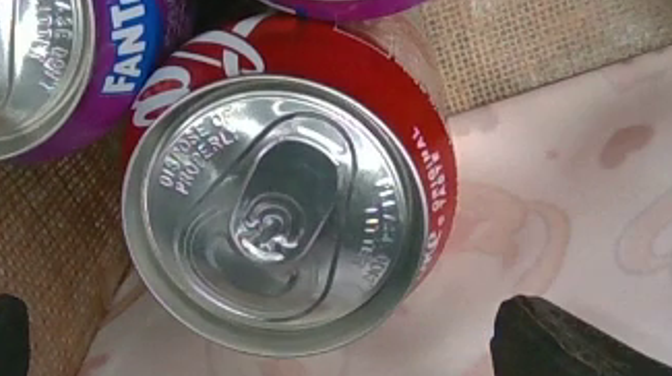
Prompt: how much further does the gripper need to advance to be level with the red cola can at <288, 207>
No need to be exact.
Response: 0.01m

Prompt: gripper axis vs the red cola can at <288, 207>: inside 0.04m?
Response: Yep

